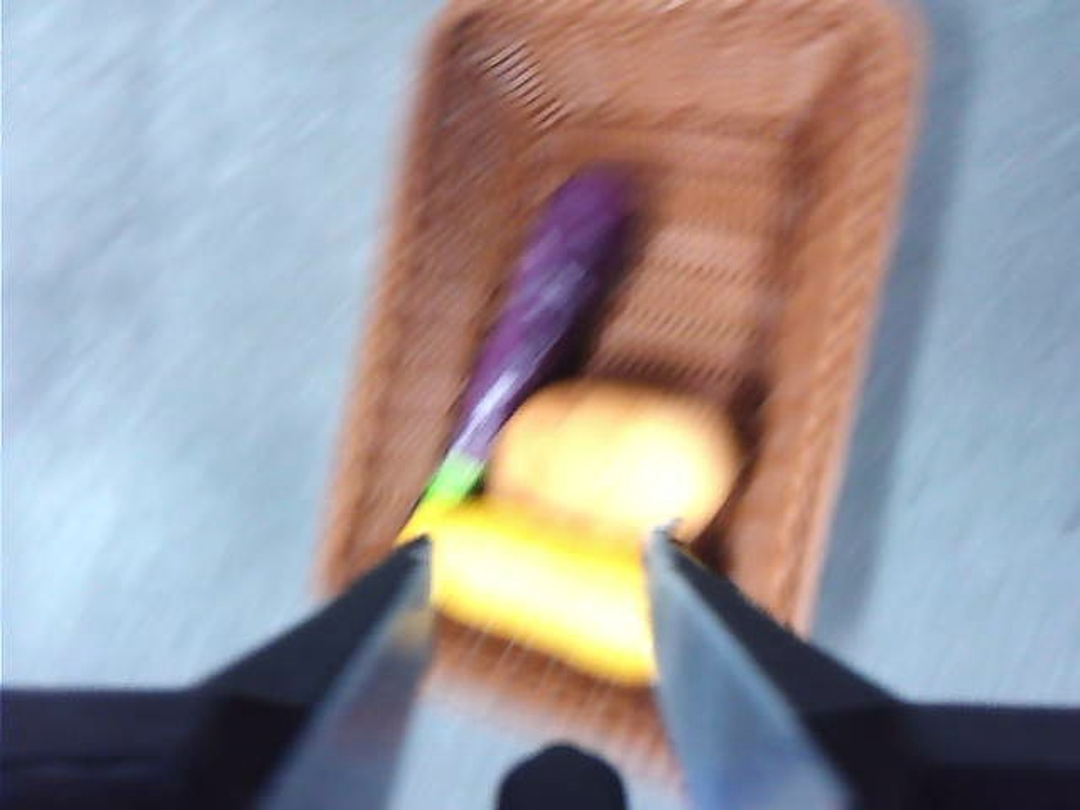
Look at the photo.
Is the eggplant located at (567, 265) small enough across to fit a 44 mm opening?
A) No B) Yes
B) Yes
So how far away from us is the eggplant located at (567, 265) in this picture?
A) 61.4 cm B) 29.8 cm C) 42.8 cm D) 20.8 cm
B) 29.8 cm
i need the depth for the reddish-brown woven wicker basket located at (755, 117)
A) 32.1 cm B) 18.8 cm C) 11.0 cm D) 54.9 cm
A) 32.1 cm
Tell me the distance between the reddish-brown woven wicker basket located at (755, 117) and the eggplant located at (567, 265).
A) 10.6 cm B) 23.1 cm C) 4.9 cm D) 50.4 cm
A) 10.6 cm
